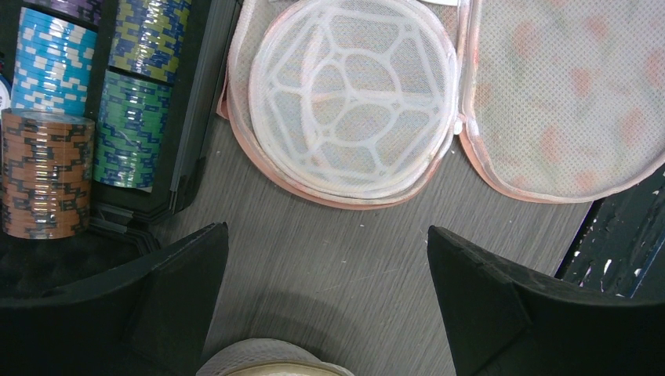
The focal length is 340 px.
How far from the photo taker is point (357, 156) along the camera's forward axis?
0.265 meters

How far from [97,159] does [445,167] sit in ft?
0.808

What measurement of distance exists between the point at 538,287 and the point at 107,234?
252 mm

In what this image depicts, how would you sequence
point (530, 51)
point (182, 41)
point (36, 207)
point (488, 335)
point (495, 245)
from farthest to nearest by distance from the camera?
point (495, 245)
point (530, 51)
point (182, 41)
point (36, 207)
point (488, 335)

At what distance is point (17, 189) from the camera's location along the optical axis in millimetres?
178

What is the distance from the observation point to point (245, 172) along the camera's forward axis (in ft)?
0.904

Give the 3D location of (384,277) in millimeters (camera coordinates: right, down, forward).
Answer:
(45, 75, 290)

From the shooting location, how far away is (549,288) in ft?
0.251

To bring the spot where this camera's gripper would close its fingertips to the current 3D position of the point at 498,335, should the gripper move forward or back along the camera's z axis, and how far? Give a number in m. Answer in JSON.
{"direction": "back", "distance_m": 0.064}

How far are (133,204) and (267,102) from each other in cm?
11.7

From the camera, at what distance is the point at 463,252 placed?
0.108m

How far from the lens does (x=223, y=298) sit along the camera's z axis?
0.957 feet

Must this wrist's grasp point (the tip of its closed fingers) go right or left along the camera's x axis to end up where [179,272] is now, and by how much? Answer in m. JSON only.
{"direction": "left", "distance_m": 0.043}

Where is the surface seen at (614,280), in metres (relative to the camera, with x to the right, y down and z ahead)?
(0.245, 0.078, 0.290)

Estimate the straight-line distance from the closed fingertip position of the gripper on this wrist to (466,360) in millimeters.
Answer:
72

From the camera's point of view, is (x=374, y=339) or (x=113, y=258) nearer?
(x=113, y=258)

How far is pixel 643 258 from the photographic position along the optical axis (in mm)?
287

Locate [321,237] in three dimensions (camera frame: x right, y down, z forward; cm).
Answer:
(-0.9, 4.0, 28.4)

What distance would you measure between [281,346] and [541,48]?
31.5 cm

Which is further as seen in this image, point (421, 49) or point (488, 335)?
point (421, 49)

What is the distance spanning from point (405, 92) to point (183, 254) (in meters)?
0.204

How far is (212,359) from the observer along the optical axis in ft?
0.908

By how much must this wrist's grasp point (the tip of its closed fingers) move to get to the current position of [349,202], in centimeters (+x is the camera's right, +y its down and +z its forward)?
(1.5, -0.9, 10.6)

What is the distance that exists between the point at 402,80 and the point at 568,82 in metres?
0.133

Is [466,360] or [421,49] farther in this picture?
[421,49]

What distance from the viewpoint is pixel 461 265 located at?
10.9 cm

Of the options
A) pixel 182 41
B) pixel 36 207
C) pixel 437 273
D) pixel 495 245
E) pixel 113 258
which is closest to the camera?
pixel 437 273
